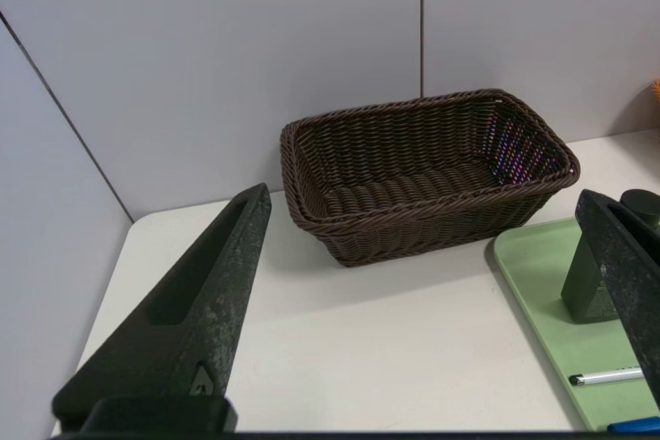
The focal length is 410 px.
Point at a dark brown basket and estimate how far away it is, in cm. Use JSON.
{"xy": [418, 175], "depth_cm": 56.6}
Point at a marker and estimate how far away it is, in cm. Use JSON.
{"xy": [625, 373], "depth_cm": 34.3}
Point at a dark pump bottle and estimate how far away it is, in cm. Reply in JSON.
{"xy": [585, 296], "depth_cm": 36.2}
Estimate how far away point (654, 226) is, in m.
0.309
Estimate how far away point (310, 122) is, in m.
0.497
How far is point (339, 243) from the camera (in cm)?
40.4
